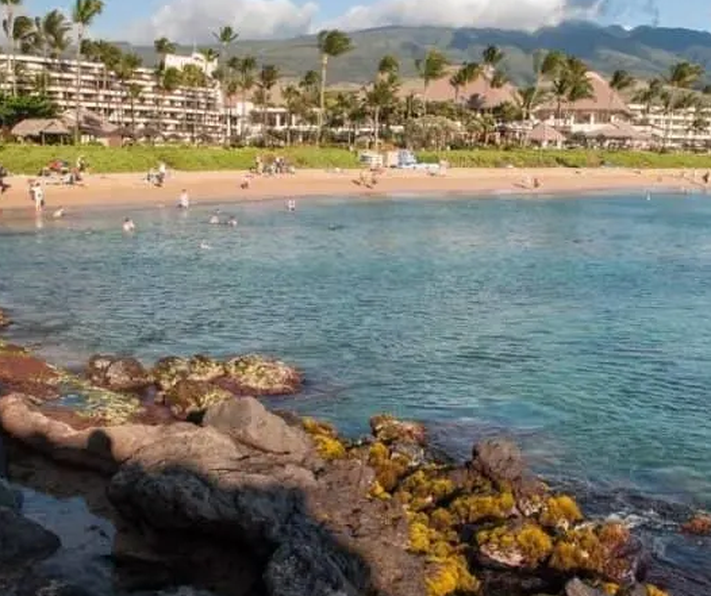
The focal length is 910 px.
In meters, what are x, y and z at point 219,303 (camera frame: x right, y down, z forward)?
(-4.55, 0.19, 30.65)

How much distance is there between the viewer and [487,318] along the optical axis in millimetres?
29518

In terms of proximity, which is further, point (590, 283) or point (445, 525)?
point (590, 283)

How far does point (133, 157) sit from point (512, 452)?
6636 cm

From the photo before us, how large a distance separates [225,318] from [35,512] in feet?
55.1

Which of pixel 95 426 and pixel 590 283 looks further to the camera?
pixel 590 283

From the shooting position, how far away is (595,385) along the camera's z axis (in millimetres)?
21177

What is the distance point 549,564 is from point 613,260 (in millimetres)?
36044

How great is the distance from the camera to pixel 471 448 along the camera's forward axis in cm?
1666

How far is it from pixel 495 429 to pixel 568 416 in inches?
73.6

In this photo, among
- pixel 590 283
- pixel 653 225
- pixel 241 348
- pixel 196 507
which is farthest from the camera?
pixel 653 225

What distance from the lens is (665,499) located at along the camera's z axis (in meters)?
14.5

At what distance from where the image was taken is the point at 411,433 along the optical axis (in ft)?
53.6

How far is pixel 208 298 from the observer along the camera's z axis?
3154 centimetres

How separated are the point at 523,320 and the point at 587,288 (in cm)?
824

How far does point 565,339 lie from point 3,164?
52004mm

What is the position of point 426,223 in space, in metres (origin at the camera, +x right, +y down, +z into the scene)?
(4.67, -4.86, 59.83)

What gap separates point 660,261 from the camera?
45.5m

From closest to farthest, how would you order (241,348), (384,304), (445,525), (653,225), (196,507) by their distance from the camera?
(196,507)
(445,525)
(241,348)
(384,304)
(653,225)

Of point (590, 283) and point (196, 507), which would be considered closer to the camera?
point (196, 507)

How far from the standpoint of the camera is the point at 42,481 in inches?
498

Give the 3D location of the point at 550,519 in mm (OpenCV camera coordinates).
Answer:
(2757, 3128, 12614)

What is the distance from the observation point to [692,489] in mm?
15029
